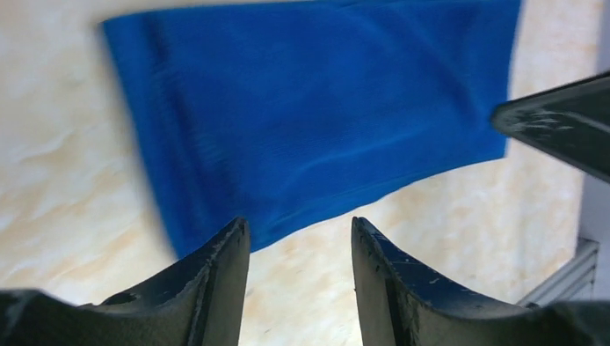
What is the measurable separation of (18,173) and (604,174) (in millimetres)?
292

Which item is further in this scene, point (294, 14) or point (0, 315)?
point (294, 14)

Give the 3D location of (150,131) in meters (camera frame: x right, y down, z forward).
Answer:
(-0.083, -0.022, 0.202)

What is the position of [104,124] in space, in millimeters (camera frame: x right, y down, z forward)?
(-103, -25, 191)

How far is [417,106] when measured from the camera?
31.9cm

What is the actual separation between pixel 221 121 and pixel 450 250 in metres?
0.28

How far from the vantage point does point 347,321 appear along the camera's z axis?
1.050 ft

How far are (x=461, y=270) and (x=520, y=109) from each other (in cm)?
24.8

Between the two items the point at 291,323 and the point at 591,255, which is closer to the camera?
the point at 291,323

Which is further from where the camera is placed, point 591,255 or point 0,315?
point 591,255

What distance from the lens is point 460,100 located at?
0.34 metres

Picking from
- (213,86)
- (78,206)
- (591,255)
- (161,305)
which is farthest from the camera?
(591,255)

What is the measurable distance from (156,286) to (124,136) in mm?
140

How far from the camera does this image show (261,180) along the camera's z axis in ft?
0.80

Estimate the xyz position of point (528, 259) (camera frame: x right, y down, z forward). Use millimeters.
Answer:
(295, 114, 500)

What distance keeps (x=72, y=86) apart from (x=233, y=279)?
0.448ft

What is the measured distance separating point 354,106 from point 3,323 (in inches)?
10.39

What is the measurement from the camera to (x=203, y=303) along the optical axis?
77 millimetres

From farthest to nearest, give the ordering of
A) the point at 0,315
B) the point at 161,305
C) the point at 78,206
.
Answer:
the point at 78,206, the point at 161,305, the point at 0,315

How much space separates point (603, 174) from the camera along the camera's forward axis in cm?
19.9

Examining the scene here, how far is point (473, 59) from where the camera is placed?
347mm

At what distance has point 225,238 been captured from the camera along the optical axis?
11.6 centimetres

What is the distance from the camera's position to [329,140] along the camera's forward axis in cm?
27.1
